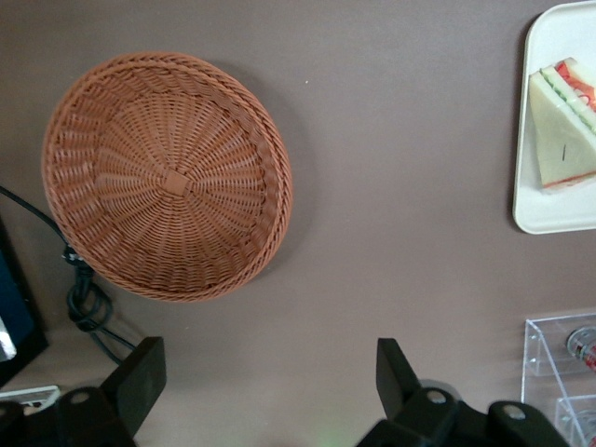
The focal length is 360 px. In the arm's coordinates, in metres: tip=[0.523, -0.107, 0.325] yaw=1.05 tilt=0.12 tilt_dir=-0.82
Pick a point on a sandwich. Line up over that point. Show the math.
Sandwich: at (562, 90)
Spot straight below the gripper: (298, 200)
Error right in the picture ≈ 0.293 m
Error up in the picture ≈ 0.130 m
Picture right, in the arm's axes = (cos(yaw), sin(yaw)) = (cos(1.05), sin(1.05)) = (0.498, 0.867)
Picture up, in the arm's axes = (-sin(yaw), cos(yaw)) = (-0.867, 0.498)
Move = error right * picture right + error up * picture up = 0.293 * (0.498, 0.867) + 0.130 * (-0.867, 0.498) = (0.033, 0.319) m
Target = tip + move = (0.523, -0.107) + (0.033, 0.319) = (0.556, 0.212) m
Distance to move = sqrt(0.033^2 + 0.319^2) = 0.321 m
Lined up before moving (within 0.02 m)? 0.321 >= 0.02, so no
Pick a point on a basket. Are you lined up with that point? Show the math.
Basket: at (166, 167)
Spot straight below the gripper: (298, 200)
Error right in the picture ≈ -0.162 m
Error up in the picture ≈ 0.048 m
Picture right, in the arm's axes = (cos(yaw), sin(yaw)) = (cos(1.05), sin(1.05)) = (0.498, 0.867)
Picture up, in the arm's axes = (-sin(yaw), cos(yaw)) = (-0.867, 0.498)
Move = error right * picture right + error up * picture up = -0.162 * (0.498, 0.867) + 0.048 * (-0.867, 0.498) = (-0.122, -0.117) m
Target = tip + move = (0.523, -0.107) + (-0.122, -0.117) = (0.401, -0.224) m
Distance to move = sqrt((-0.122)^2 + (-0.117)^2) = 0.169 m
Lined up (within 0.02 m)? 0.169 >= 0.02, so no
